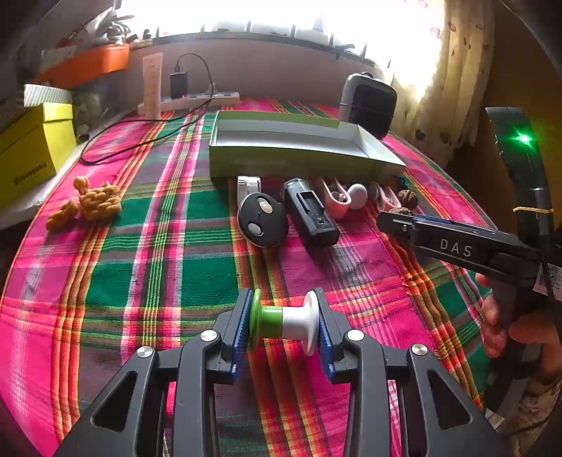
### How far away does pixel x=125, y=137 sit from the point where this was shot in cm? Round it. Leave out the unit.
27

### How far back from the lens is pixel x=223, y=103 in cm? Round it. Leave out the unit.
42

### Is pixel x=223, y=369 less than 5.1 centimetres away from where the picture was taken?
No

